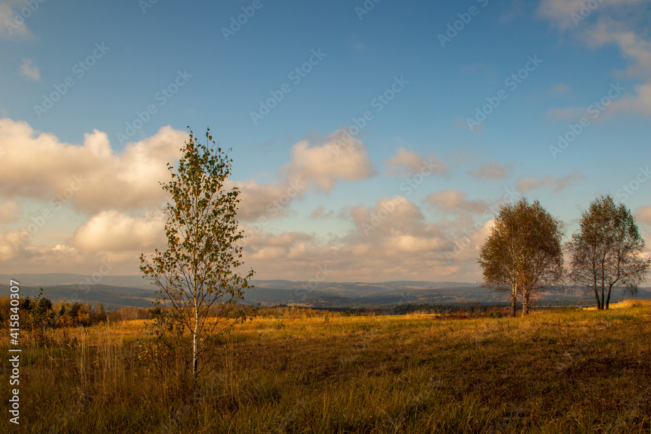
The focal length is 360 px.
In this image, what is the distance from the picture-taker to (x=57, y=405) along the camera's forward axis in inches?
277

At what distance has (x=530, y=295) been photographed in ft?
108

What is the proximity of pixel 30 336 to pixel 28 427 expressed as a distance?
43.5 ft

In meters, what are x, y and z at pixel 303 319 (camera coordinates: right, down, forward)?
(-2.54, 11.62, 40.19)

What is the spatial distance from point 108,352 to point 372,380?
652cm

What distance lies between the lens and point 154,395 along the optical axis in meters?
7.25

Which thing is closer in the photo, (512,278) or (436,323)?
(436,323)

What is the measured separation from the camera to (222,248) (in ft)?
25.5

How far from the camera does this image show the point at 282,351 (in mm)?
15422

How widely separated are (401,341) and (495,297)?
24302mm

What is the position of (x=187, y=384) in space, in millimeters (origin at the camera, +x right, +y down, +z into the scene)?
(-2978, 3616, 7656)

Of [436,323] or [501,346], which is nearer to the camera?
[501,346]

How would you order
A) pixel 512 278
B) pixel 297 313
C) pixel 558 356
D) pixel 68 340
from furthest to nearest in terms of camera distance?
pixel 297 313 > pixel 512 278 > pixel 68 340 > pixel 558 356

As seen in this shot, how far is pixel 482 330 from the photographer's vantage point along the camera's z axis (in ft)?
57.8

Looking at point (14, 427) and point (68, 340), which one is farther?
point (68, 340)

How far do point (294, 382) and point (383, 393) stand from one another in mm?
2503

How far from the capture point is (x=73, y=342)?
15.9m

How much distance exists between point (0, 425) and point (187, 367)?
324 centimetres

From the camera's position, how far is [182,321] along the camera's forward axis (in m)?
7.90

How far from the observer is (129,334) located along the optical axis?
2539 cm

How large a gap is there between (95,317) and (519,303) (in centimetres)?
5462

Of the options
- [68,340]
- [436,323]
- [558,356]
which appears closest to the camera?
[558,356]

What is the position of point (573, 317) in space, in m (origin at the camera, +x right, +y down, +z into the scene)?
(15.83, 6.41, 22.73)
